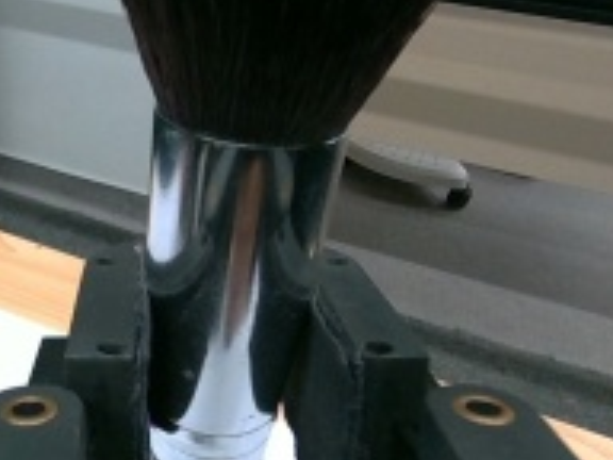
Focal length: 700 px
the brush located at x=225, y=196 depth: 7.6 centimeters
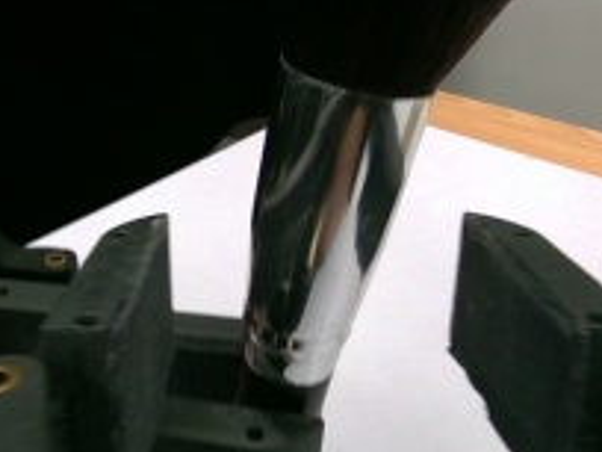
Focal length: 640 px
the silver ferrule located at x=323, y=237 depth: 9.0 centimeters
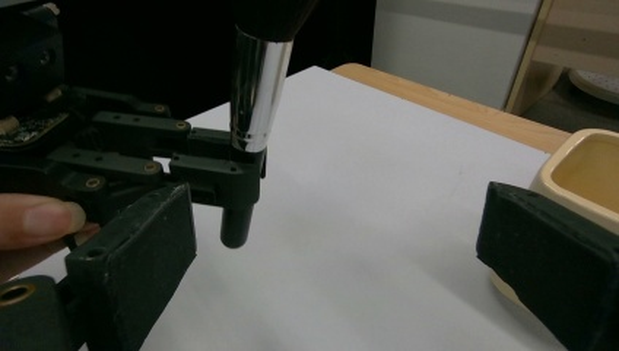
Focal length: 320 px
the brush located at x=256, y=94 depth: 12.1 centimeters
